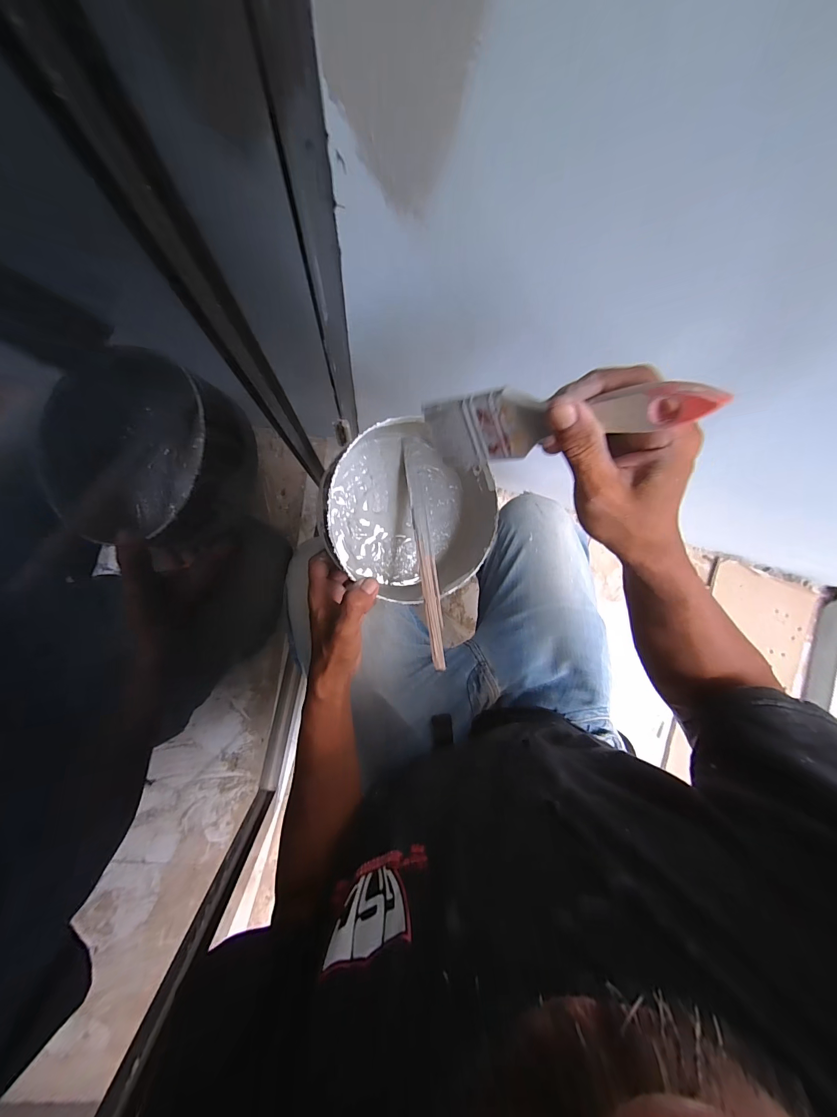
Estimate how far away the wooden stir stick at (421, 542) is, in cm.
39.0
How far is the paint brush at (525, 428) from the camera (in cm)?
24.7
